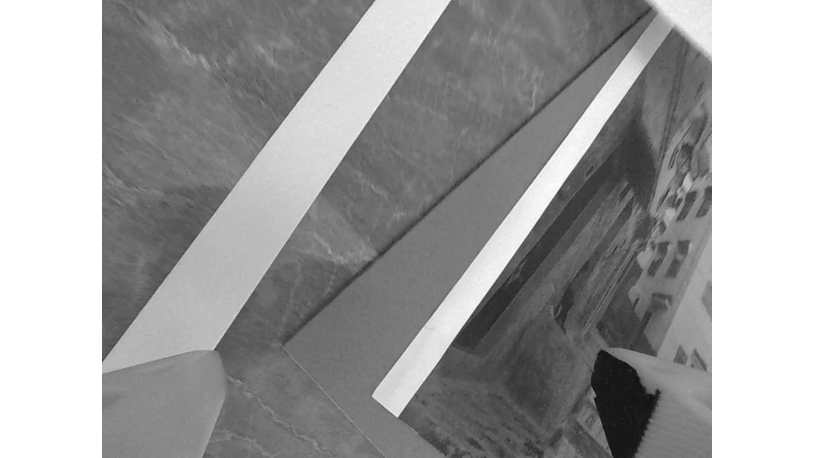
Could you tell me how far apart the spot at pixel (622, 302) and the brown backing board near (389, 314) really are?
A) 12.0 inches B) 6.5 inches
B)
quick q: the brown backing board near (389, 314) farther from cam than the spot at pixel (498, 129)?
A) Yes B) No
B)
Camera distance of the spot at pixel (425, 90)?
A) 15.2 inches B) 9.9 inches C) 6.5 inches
C)
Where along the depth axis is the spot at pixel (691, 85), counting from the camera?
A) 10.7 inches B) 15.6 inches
A)
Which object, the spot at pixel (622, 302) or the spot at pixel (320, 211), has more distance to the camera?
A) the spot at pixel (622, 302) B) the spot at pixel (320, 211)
A)
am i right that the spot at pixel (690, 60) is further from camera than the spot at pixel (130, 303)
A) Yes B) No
A)
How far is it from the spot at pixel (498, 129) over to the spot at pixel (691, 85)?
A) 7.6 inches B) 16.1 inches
A)
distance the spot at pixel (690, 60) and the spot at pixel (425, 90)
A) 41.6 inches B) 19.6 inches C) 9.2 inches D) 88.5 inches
C)
